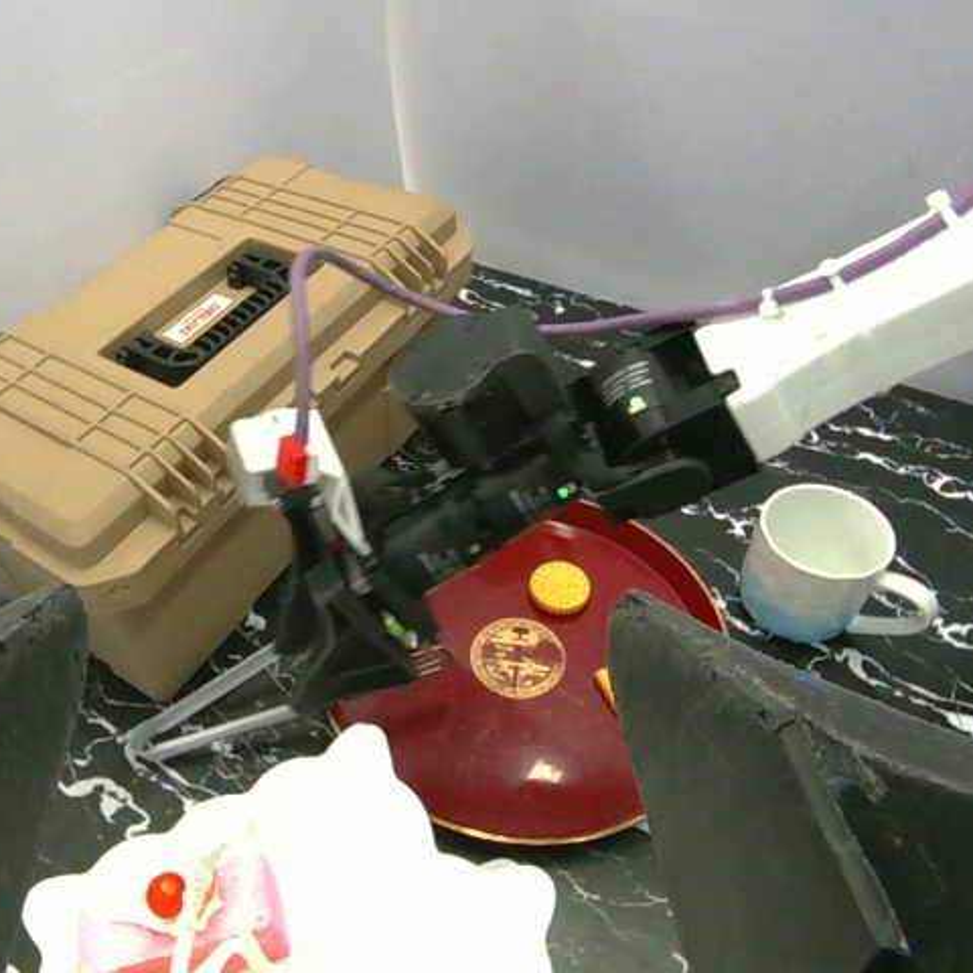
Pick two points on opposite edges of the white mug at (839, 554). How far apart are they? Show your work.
True size ≈ 10.4 cm
Edge pixels: (839, 489), (839, 633)
Size in the image = 633 − 489 = 144 px
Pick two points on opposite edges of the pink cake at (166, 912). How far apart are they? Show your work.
True size ≈ 7.2 cm
Edge pixels: (80, 923), (279, 898)
Size in the image = √((279 − 80)² + (923 − 898)²) = 201 px
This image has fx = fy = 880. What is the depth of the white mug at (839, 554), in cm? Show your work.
Distance = focal length × true size / size in the image = 880 × 10.4 / 144 = 63.6 cm
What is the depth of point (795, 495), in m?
0.636
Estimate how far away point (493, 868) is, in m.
0.547
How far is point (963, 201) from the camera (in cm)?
37.0
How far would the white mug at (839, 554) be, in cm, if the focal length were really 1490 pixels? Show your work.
Distance = focal length × true size / size in the image = 1490 × 10.4 / 144 = 107.6 cm
